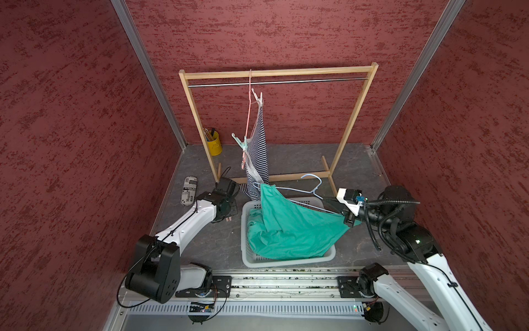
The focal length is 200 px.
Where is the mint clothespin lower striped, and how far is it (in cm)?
(244, 145), 60.7 cm
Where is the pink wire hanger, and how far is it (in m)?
(243, 161), 0.592 m
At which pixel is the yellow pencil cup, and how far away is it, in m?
(215, 149), 1.133 m
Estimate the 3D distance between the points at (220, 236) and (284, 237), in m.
0.287
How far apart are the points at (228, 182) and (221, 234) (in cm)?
31.9
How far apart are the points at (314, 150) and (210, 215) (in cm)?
80.3
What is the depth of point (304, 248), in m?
0.808
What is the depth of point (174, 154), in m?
1.168
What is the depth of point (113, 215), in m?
0.709
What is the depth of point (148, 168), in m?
0.914
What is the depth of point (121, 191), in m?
0.750
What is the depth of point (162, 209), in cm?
101.2
